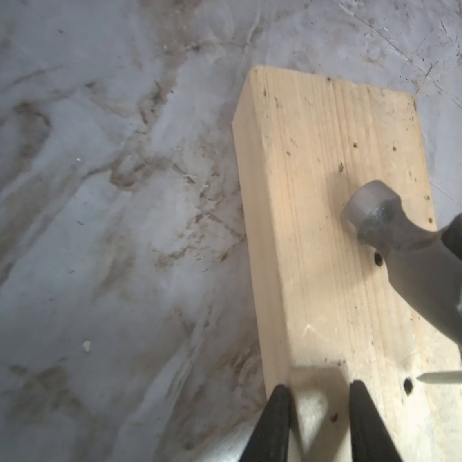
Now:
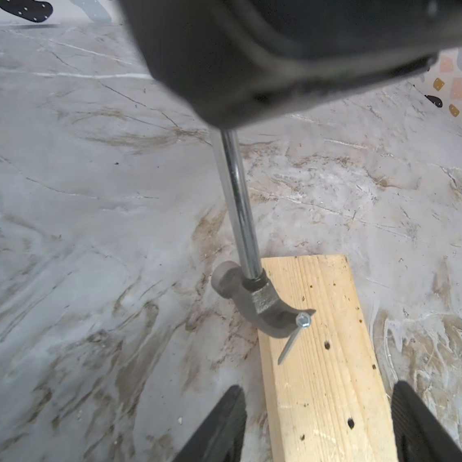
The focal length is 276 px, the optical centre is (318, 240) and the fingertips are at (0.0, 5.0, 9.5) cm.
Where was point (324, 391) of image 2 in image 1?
[371, 337]
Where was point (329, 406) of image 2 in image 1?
[377, 362]
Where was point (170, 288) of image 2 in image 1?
[81, 89]
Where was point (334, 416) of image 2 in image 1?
[383, 375]
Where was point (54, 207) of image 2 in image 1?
out of view
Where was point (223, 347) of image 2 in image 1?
[184, 232]
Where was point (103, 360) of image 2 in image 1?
out of view
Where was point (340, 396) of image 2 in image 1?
[395, 344]
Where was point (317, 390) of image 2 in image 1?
[359, 335]
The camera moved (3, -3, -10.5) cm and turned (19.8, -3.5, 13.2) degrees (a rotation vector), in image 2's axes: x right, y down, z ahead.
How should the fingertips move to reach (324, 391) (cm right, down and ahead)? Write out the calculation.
In image 1: (371, 337)
Lens distortion: small
With the camera's turn undone = (371, 337) rotated by (-19.8, 3.5, -13.2) degrees = (440, 445)
Parallax in x = 440 - 324 = 116 px
Pixels from centre = 440 - 318 = 122 px
Depth = (focal length * move right - pixels from centre * move ahead) / parallax = (276 * 3 - 122 * (-10.5)) / 116 = (828 - (-1281)) / 116 = 2109 / 116 = 18.2 cm
Right of the camera: about 0.4 cm
Down from the camera: about 9.3 cm
From the fingertips = (right, down, depth) - fingertips = (0.4, 9.3, 18.2) - (0.0, 5.0, 9.5) = (0.4, 4.3, 8.7) cm
Between the fingers? no
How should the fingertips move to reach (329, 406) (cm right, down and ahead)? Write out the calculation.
In image 1: (377, 362)
Lens distortion: small
With the camera's turn undone = (377, 362) rotated by (-19.8, 3.5, -13.2) degrees = (459, 481)
Parallax in x = 459 - 329 = 130 px
Pixels from centre = 459 - 318 = 141 px
Depth = (focal length * move right - pixels from centre * move ahead) / parallax = (276 * 3 - 141 * (-10.5)) / 130 = (828 - (-1480.5)) / 130 = 2308.5 / 130 = 17.8 cm
Right of the camera: about 0.7 cm
Down from the camera: about 10.0 cm
From the fingertips = (right, down, depth) - fingertips = (0.7, 10.0, 17.8) - (0.0, 5.0, 9.5) = (0.7, 5.0, 8.3) cm
Between the fingers? no
